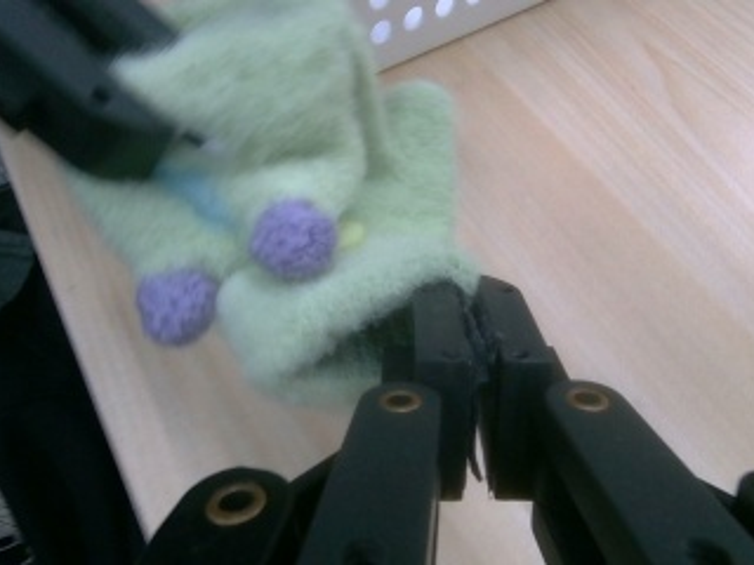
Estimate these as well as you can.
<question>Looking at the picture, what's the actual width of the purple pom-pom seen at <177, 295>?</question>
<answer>The width of the purple pom-pom seen at <177, 295> is 1.4 centimetres.</answer>
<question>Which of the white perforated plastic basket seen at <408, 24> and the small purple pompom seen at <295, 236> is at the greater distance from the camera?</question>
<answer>Comparing the white perforated plastic basket seen at <408, 24> with the small purple pompom seen at <295, 236>, the object at greater depth is the white perforated plastic basket.</answer>
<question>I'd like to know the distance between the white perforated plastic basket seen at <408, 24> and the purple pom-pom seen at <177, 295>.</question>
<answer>The Euclidean distance from the white perforated plastic basket seen at <408, 24> to the purple pom-pom seen at <177, 295> measures 15.5 centimetres.</answer>
